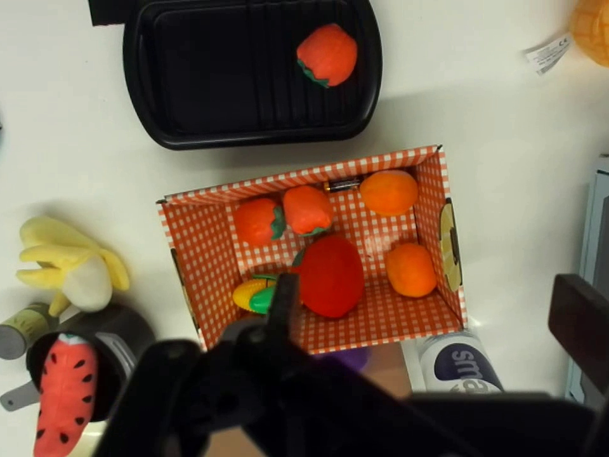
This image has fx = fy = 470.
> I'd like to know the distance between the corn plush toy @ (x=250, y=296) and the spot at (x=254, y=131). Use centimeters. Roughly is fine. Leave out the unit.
18
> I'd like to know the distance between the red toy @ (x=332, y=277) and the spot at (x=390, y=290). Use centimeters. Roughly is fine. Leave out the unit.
9
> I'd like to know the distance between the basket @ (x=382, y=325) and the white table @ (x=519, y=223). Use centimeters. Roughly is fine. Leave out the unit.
20
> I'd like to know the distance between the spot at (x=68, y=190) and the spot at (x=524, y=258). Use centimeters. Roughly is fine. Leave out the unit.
53
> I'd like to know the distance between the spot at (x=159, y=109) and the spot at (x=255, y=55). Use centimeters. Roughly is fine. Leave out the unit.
12
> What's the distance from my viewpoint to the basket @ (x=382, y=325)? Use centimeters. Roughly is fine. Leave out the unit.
46
